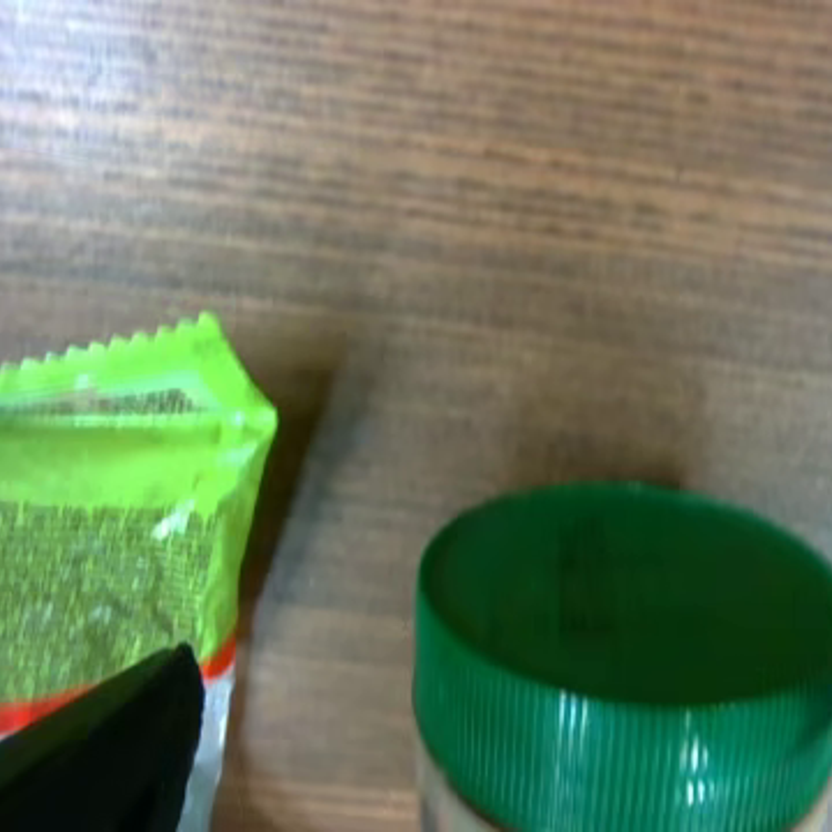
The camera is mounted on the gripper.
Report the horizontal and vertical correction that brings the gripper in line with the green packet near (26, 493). Left: 0.075 m, up: 0.013 m
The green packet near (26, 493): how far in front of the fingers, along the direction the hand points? Approximately 0.025 m
